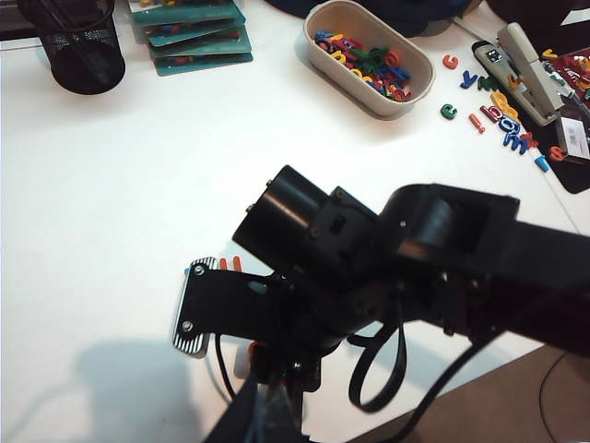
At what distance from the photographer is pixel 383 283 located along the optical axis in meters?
0.21

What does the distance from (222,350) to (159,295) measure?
0.09 meters

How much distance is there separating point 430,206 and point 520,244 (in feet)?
0.14

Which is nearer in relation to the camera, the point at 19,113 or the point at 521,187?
the point at 19,113

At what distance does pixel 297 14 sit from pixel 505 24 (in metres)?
0.37

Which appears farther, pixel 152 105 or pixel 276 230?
pixel 152 105

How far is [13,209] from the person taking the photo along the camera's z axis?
436 mm

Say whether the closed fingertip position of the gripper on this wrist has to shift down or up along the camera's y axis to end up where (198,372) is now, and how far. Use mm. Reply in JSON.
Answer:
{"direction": "down", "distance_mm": 108}

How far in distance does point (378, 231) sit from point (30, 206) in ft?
1.30

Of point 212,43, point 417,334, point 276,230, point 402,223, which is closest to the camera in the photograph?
point 402,223

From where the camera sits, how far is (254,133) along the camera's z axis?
0.53 meters

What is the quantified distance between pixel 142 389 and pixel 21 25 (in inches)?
18.45

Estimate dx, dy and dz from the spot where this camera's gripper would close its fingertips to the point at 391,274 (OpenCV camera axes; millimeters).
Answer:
(52, -13, 106)

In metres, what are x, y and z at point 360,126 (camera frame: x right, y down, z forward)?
(0.079, -0.131, 0.571)

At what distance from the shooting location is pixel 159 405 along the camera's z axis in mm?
392

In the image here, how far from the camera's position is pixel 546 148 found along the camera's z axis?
0.62 metres

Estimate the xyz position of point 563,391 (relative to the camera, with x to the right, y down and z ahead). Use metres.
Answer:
(0.775, 0.502, 1.246)

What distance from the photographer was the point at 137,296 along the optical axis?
426 mm

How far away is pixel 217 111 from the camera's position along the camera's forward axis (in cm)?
53.4

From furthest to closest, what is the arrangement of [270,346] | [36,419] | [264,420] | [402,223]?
1. [36,419]
2. [270,346]
3. [402,223]
4. [264,420]

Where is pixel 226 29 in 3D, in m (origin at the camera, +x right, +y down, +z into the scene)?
(-0.102, -0.257, 0.559)

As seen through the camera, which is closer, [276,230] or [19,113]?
[276,230]

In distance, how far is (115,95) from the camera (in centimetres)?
51.3

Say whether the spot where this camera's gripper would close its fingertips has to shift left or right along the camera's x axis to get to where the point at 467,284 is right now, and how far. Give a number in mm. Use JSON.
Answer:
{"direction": "right", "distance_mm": 80}

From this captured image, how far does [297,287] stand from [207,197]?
0.26m

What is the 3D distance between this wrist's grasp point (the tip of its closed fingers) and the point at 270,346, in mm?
231

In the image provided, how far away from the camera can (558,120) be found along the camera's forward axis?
638 mm
